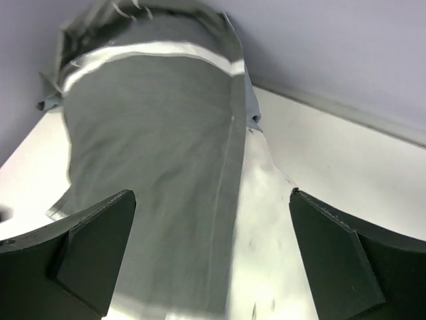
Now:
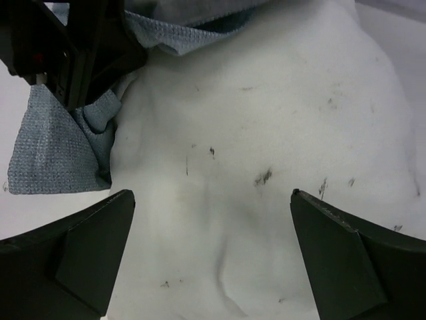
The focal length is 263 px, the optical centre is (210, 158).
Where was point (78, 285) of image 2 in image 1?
on the gripper
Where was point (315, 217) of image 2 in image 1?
on the gripper
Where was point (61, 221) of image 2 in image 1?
on the gripper
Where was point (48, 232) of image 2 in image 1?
on the gripper
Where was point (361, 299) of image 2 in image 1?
on the gripper
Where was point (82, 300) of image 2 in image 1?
on the gripper
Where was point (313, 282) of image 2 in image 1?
on the gripper
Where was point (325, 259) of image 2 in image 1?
on the gripper
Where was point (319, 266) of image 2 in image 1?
on the gripper
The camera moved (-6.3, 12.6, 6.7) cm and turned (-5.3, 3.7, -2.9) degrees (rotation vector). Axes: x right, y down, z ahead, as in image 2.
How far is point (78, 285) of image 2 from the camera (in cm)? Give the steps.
Match in image 1: it moves with the camera, so can't triangulate
Estimated depth ≈ 9.0 cm
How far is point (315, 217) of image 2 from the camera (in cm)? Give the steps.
Match in image 1: it moves with the camera, so can't triangulate
Estimated depth ≈ 11.2 cm
